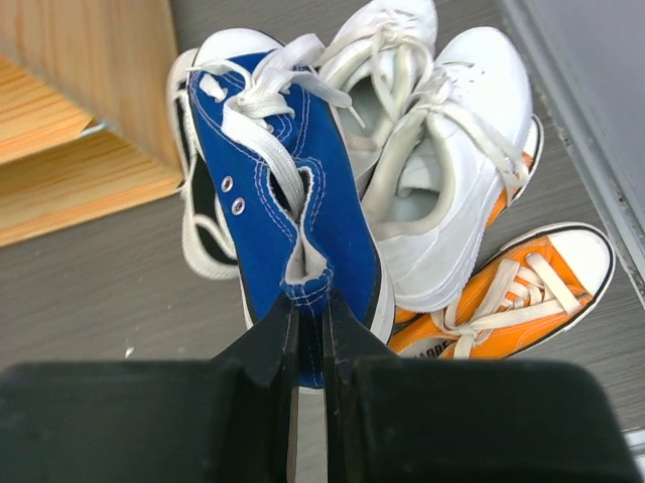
depth to the spot at pixel (186, 136) ... 381 mm
point-to-point distance the spot at pixel (455, 140)–the spot at pixel (422, 36) ... 100 mm
distant one of the spot at pixel (455, 140), the spot at pixel (164, 180) ... The spot at pixel (164, 180)
Distance (the spot at pixel (151, 17), the spot at pixel (363, 132)) ... 305 mm
range to the spot at pixel (151, 17) ... 441 mm
distance between the spot at pixel (164, 180) and the spot at pixel (468, 146) ... 340 mm
